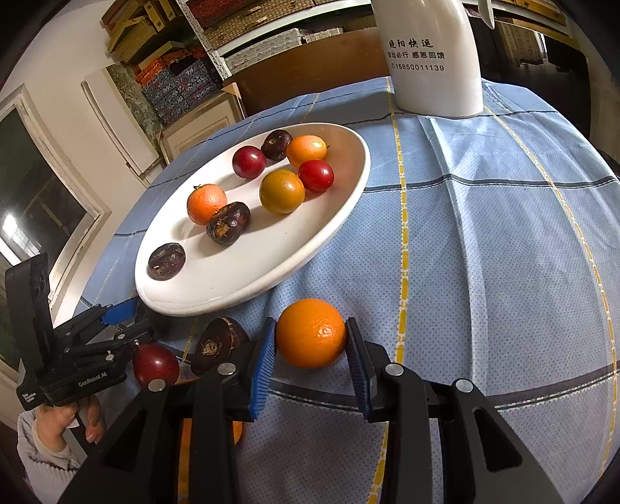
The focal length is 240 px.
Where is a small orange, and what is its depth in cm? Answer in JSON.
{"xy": [310, 338], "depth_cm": 10.5}
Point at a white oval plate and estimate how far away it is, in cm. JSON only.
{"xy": [218, 277], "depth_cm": 18.5}
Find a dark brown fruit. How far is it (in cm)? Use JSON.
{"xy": [166, 261], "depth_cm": 19.0}
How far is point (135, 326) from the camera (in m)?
0.149
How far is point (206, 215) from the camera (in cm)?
21.7
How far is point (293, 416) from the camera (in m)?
0.111
